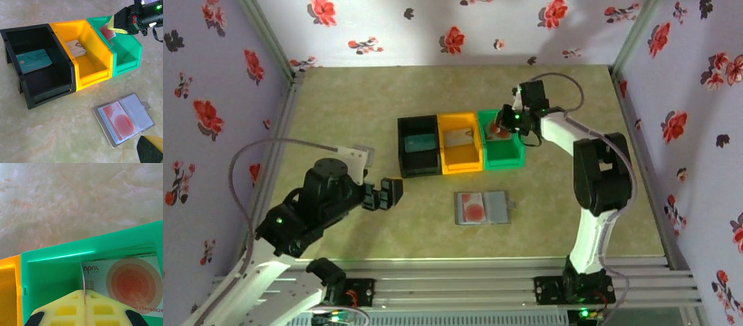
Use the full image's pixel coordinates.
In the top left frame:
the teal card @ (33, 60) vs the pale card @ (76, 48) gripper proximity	The teal card.
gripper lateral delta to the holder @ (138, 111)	Right: 191 millimetres.
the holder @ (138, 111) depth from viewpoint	392 millimetres.
